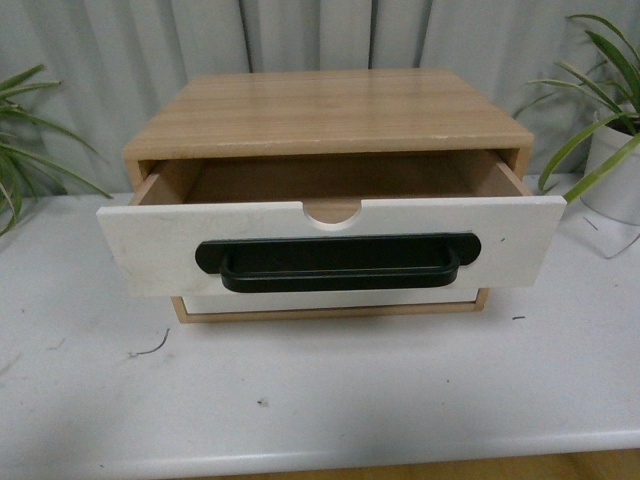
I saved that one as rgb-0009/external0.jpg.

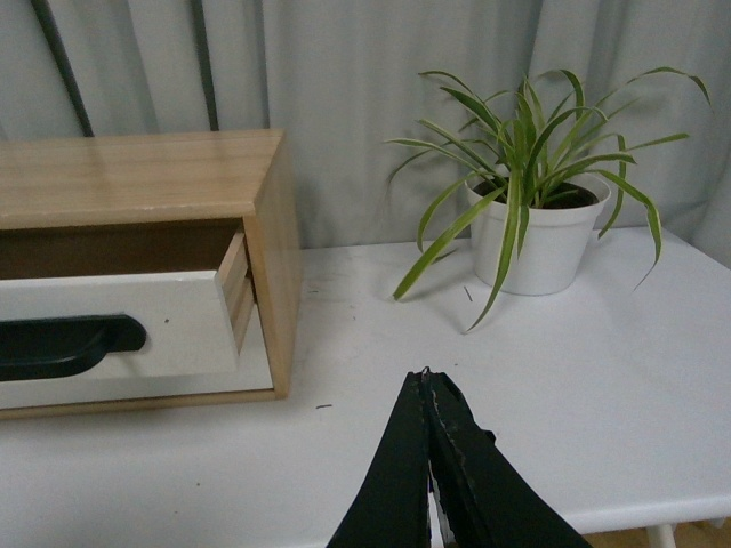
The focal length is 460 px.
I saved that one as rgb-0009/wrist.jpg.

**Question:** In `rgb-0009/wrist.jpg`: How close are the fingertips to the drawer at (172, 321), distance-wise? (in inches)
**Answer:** 8.9 inches

